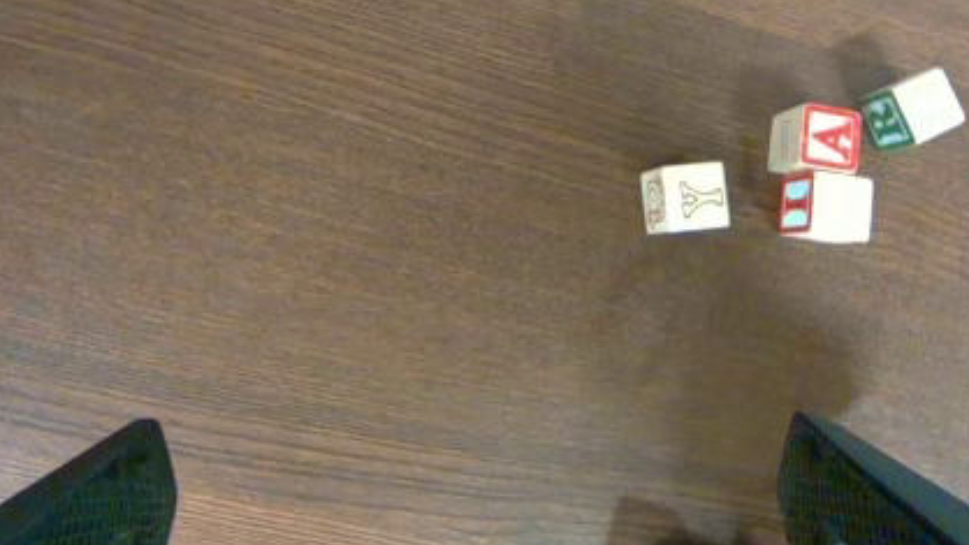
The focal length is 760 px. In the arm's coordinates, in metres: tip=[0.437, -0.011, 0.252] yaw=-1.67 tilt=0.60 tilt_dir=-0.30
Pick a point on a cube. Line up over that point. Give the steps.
Cube: pixel (914, 110)
Where the gripper would land: (401, 334)
Offset right in the image ≈ 0.246 m
Offset up in the image ≈ 0.110 m
Image right, in the arm's axes = (cos(yaw), sin(yaw)) = (cos(-1.67), sin(-1.67)) = (-0.099, -0.995)
Image up, in the arm's axes = (-sin(yaw), cos(yaw)) = (0.995, -0.099)
Move = offset right × image right + offset up × image up = 0.246 × (-0.099, -0.995) + 0.110 × (0.995, -0.099) = (0.085, -0.256) m
New position = tip + move = (0.437, -0.011) + (0.085, -0.256) = (0.522, -0.267) m
Length of the move = √(0.085² + (-0.256)²) = 0.270 m
Lined up before moving (within 0.02 m)? 0.270 ≥ 0.02, so no
